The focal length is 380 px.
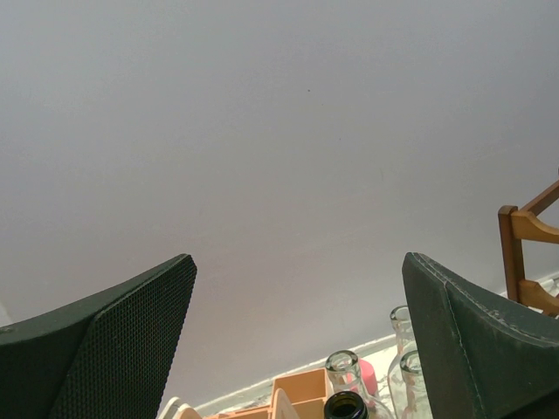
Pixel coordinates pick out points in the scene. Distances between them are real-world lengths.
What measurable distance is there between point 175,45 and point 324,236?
38.3 cm

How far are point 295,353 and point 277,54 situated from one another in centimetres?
53.4

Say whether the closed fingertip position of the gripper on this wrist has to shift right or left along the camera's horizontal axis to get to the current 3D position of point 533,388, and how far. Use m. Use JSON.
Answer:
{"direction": "right", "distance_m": 0.035}

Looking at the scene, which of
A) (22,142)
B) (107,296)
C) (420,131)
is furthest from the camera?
(420,131)

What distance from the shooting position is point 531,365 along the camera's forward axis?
0.060m

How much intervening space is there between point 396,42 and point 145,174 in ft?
1.494

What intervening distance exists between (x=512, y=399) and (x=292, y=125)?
577 millimetres

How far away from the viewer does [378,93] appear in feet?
2.032

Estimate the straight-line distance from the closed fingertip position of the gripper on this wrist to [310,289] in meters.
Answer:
0.561

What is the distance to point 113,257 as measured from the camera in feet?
2.093

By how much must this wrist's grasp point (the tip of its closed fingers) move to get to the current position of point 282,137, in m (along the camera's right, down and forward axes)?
(-0.001, -0.138, 0.470)

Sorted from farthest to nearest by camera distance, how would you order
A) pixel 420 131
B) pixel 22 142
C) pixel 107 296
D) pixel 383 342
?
pixel 383 342, pixel 420 131, pixel 22 142, pixel 107 296

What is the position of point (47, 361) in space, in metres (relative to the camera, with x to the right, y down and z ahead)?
(-0.041, 0.027, 0.071)

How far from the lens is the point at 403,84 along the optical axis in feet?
2.034

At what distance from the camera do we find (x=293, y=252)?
671 millimetres

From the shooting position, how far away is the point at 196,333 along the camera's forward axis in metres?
0.689

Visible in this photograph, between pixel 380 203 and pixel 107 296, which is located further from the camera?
pixel 380 203

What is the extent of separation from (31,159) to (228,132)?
28.7cm

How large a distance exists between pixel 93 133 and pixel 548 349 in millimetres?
635

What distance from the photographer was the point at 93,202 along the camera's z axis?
613 millimetres

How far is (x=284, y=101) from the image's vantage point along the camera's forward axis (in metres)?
0.606

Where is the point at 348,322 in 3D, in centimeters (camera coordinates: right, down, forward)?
(13.5, 22.0, 72.1)

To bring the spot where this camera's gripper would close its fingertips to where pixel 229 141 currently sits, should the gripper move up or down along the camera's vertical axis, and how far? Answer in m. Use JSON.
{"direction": "up", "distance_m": 0.128}

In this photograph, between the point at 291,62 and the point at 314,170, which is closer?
the point at 291,62

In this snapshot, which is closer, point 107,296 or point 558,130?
point 107,296

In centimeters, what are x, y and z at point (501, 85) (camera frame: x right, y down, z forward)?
(39.9, -22.4, 64.1)

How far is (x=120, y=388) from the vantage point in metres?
0.096
